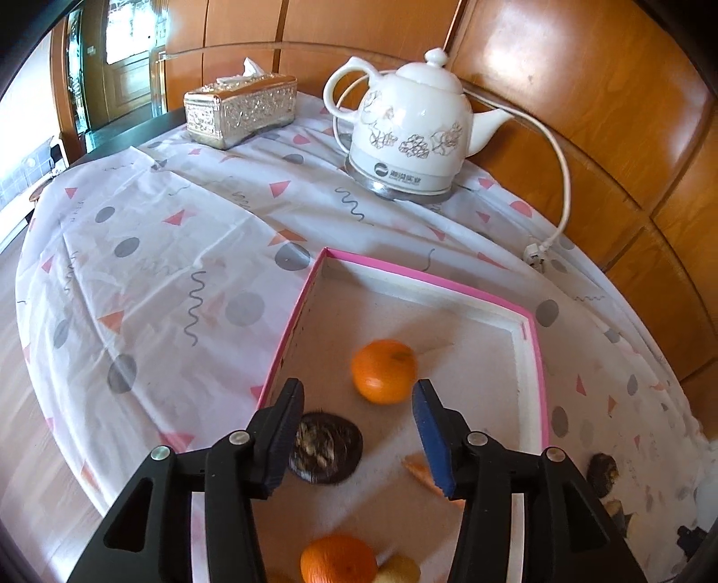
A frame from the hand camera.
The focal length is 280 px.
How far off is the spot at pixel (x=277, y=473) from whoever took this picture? 7.0 cm
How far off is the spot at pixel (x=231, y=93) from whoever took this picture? 27.2 cm
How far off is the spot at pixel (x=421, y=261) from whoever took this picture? 24.4 cm
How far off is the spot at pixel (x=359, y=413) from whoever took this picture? 16.6 cm
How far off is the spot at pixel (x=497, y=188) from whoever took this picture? 34.6 cm
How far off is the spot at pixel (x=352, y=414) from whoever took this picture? 16.4 cm
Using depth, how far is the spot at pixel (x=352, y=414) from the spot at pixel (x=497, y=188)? 37.6 cm
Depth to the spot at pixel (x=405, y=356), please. 15.9 cm
